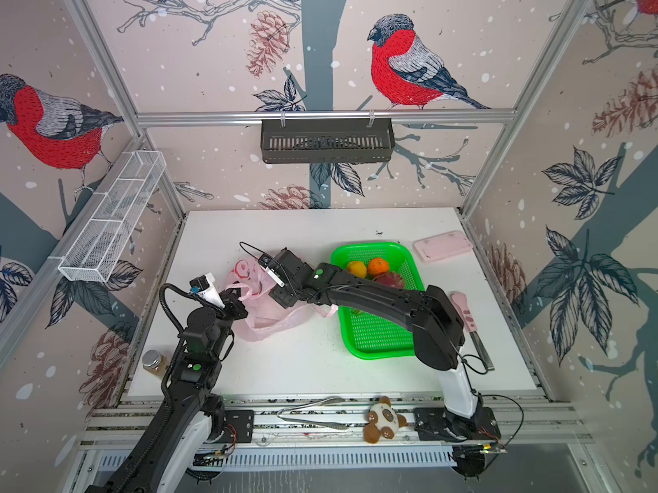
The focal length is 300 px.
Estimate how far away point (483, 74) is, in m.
0.896
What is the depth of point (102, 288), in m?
0.836
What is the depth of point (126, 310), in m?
0.932
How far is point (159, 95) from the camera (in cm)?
92.2
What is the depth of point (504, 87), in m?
0.920
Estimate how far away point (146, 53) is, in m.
0.837
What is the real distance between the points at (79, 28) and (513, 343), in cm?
146.6
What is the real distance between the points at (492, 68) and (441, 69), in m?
0.142
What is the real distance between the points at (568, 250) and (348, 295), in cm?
61.9
